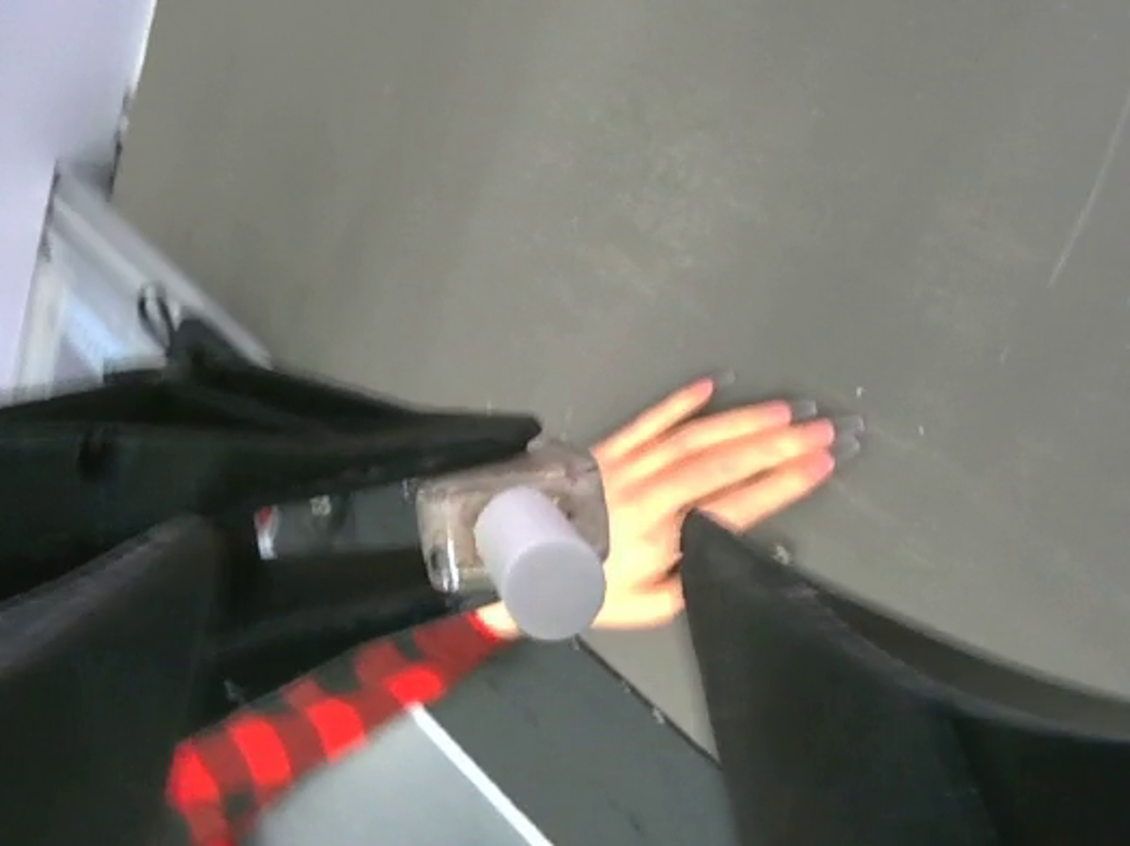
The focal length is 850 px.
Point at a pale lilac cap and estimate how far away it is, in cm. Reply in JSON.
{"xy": [541, 562], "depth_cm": 12.3}
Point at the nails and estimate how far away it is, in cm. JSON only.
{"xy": [849, 425], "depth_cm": 35.8}
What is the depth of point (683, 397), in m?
0.39
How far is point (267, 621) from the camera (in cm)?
15.3
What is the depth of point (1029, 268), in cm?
31.3
